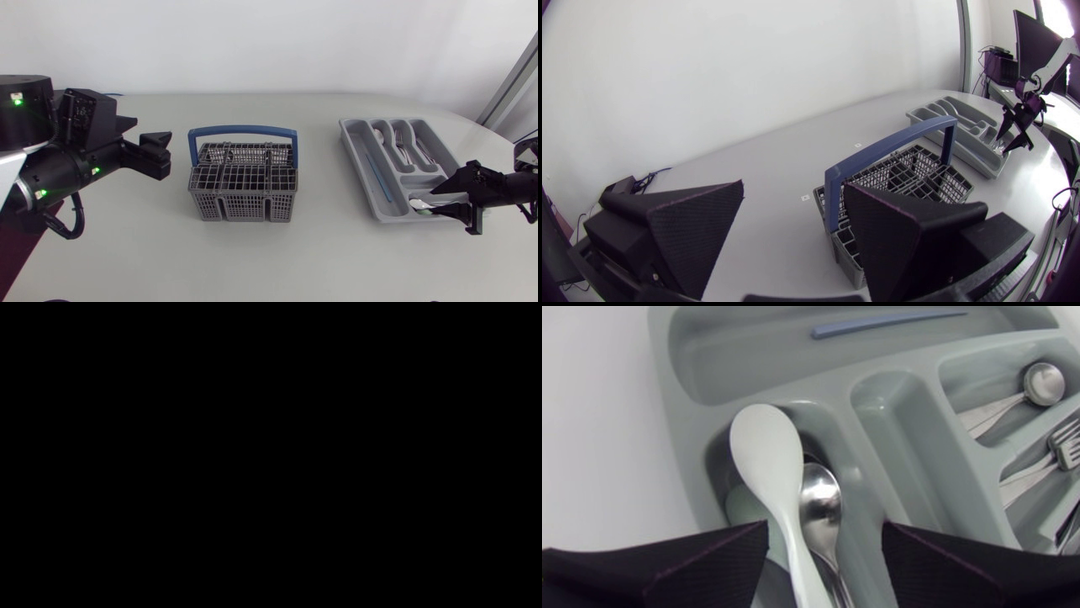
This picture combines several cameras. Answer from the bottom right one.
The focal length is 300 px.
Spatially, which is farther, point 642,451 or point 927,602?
point 642,451

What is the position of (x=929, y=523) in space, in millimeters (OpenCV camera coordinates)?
(61, 35, 146)

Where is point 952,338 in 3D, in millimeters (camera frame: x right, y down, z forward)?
(122, -103, 226)

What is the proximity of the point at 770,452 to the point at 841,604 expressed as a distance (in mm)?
77

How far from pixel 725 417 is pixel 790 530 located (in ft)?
0.170

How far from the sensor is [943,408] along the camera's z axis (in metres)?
0.131

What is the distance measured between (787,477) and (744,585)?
44 mm

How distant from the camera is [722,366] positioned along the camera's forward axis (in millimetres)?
165

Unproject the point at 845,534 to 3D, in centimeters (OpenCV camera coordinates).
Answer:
(1.5, 3.5, 13.2)

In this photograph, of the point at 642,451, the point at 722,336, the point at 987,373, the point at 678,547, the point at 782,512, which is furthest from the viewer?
the point at 987,373

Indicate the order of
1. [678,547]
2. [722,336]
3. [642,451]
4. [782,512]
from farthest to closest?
1. [722,336]
2. [642,451]
3. [782,512]
4. [678,547]

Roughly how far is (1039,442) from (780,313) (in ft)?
0.758

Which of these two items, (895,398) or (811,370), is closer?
(895,398)

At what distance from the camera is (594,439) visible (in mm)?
135

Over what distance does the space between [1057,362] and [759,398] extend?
0.970 feet

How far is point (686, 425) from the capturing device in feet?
0.377

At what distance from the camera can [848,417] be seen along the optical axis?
124 mm

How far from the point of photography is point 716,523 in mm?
108

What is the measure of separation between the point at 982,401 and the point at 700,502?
8.04 inches

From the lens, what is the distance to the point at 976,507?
0.123 meters

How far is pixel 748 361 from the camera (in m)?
0.171

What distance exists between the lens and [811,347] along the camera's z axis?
0.184 m

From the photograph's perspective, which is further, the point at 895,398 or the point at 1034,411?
the point at 1034,411
